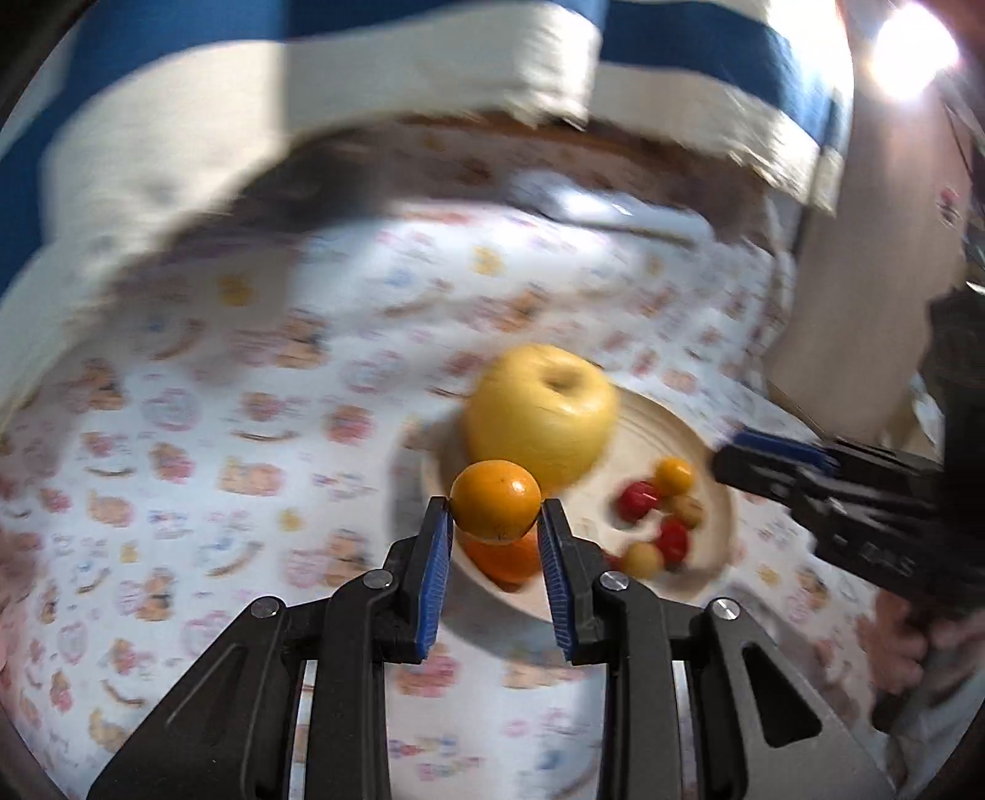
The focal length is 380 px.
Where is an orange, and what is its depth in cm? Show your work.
Position in the image: (494, 495)
Opposite edges: (454, 481), (534, 521)
Size in the image = sqrt((534 - 454)^2 + (521 - 481)^2) = 89 px
Actual size ≈ 2.7 cm
Depth = focal length * actual size / size in the image = 380 * 2.7 / 89 = 11.5 cm
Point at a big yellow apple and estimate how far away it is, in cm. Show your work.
Position in the image: (542, 409)
Opposite edges: (477, 384), (605, 447)
Size in the image = sqrt((605 - 477)^2 + (447 - 384)^2) = 143 px
Actual size ≈ 7.6 cm
Depth = focal length * actual size / size in the image = 380 * 7.6 / 143 = 20.2 cm
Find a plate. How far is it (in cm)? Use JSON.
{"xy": [647, 434], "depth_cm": 27.5}
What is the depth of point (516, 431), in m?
0.186
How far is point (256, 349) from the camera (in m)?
0.170
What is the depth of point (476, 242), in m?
0.190
